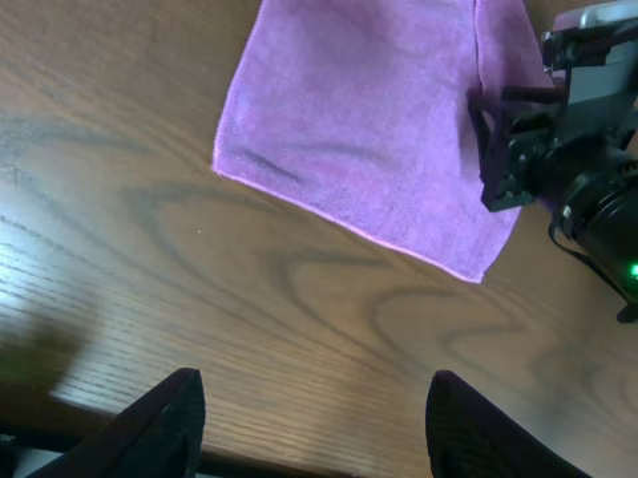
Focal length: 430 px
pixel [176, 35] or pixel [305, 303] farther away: pixel [305, 303]
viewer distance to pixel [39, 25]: 25 centimetres
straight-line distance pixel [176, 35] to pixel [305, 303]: 22 centimetres
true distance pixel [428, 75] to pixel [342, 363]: 26 centimetres
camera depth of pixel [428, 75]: 36 centimetres
